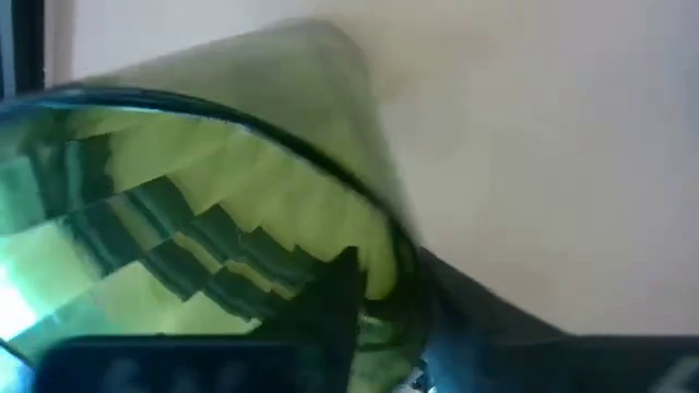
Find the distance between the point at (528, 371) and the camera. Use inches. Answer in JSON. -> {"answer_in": 1.7}
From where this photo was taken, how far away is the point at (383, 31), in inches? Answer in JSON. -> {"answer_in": 7.3}
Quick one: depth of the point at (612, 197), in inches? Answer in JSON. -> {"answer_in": 8.6}
